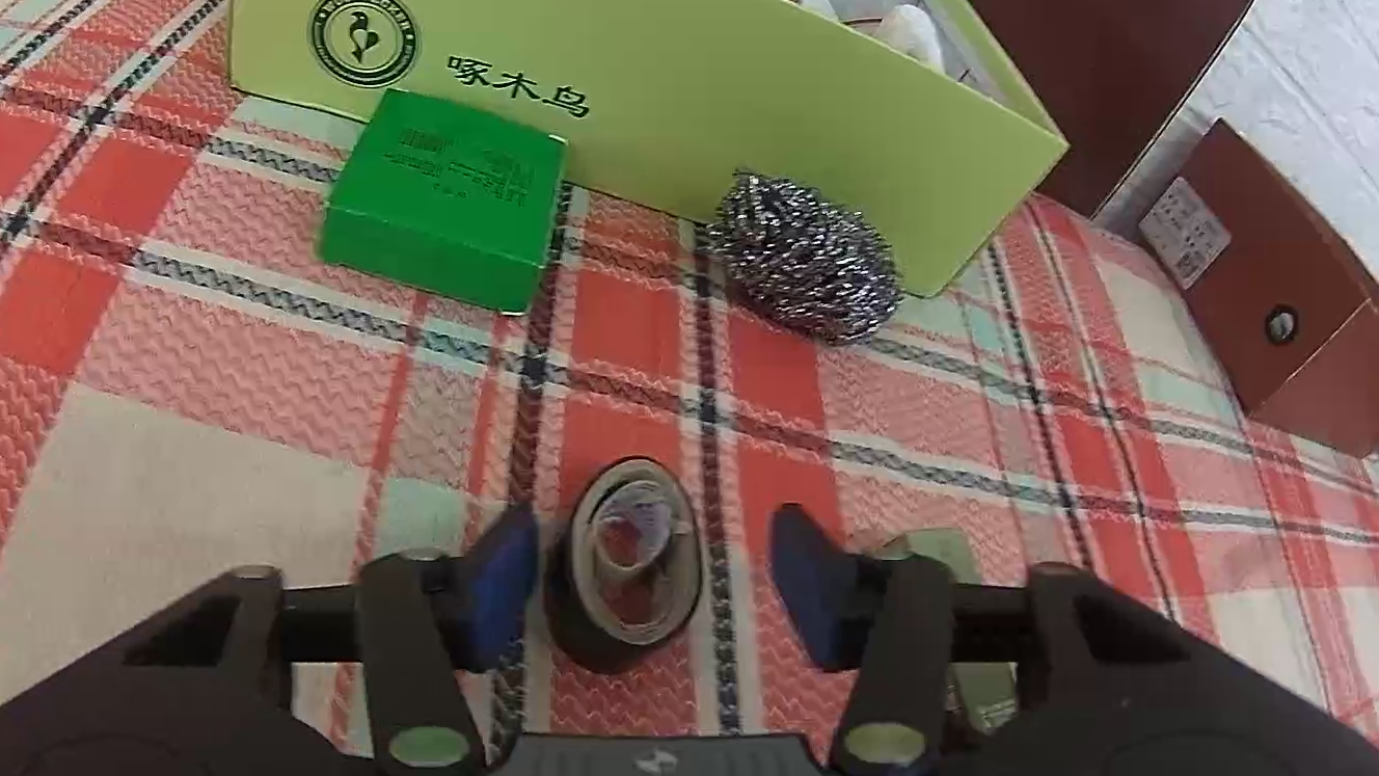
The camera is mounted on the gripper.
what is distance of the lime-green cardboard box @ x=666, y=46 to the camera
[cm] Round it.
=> 21cm
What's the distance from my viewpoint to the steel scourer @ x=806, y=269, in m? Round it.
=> 0.23m
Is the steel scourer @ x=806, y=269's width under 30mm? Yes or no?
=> no
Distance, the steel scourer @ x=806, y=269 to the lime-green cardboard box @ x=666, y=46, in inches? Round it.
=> 3in
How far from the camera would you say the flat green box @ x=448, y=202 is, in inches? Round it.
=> 8in
